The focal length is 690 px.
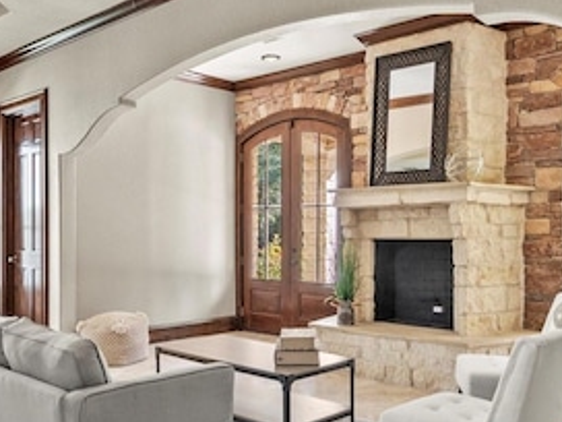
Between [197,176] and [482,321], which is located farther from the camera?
[197,176]

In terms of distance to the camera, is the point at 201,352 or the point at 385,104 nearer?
the point at 201,352

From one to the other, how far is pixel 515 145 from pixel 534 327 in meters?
1.48

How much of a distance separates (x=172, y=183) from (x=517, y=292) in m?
3.67

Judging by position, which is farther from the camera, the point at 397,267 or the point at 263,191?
the point at 263,191

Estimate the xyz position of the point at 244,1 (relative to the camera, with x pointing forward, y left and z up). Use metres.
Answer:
(4.16, 0.22, 1.27)

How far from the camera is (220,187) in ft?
25.7

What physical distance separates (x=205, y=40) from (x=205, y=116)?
3.30 m

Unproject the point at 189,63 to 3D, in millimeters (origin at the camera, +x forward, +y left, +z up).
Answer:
(4635, 629, 1004)

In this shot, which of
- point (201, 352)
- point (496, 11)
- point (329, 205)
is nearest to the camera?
point (496, 11)

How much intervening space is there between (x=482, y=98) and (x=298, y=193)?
8.00 feet

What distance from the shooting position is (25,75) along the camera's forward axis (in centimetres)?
640

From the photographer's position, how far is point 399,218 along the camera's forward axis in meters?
5.82

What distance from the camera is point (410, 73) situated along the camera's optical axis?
5.76 meters

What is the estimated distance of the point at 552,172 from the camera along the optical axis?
5.54 metres

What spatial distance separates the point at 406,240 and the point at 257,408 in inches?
94.6

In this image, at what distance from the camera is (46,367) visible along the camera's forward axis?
2.53 m

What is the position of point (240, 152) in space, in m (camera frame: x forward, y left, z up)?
(7.95, 0.48, 0.69)

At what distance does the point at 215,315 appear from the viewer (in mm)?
7796

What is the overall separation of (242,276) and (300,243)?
939mm

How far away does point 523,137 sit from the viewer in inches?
223

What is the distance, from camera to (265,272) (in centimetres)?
771

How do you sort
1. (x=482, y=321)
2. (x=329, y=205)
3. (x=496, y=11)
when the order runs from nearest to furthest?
(x=496, y=11), (x=482, y=321), (x=329, y=205)
